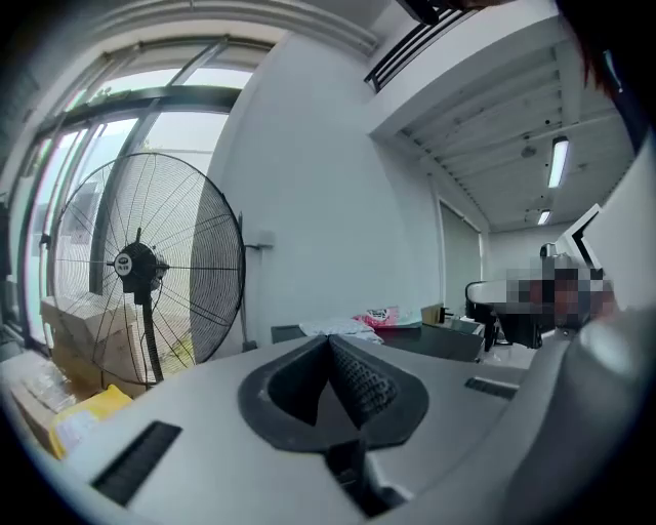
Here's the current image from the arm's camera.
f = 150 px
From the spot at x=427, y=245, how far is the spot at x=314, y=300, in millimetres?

1547 millimetres

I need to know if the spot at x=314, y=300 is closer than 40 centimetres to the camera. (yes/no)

No

